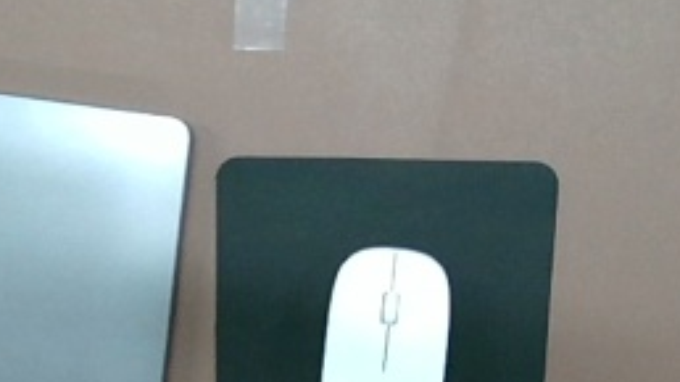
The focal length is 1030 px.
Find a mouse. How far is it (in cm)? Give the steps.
Location: (391, 296)
Opposite edges: (322, 355), (443, 367)
Apparent span = sqrt((443 - 322)^2 + (367 - 355)^2) = 122 px
Physical span ≈ 6.0 cm
Distance = focal length * physical span / apparent span = 1030 * 6.0 / 122 = 50.7 cm
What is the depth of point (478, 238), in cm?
49.4
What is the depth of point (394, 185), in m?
0.492
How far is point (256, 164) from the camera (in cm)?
49.5
